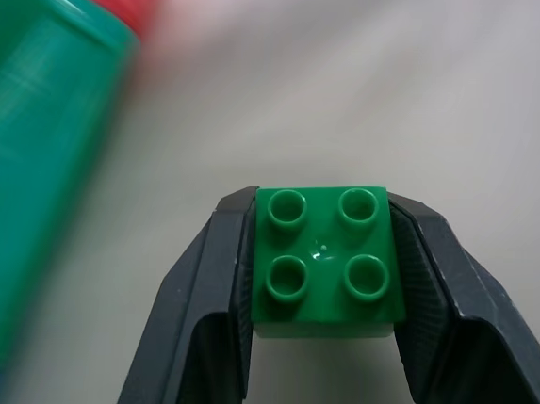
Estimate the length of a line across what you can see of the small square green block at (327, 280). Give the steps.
Real span ≈ 3.2 cm
Edges: (327, 187), (327, 337)
Span in pixels = 337 − 187 = 150 px
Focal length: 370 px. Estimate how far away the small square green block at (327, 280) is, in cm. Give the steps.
Depth = focal length × real span / span in pixels = 370 × 3.2 / 150 = 7.9 cm
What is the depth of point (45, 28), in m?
0.13
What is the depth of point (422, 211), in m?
0.08
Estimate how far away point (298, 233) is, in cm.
8.1
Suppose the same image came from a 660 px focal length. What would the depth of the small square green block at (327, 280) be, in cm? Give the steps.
Depth = focal length × real span / span in pixels = 660 × 3.2 / 150 = 14.1 cm
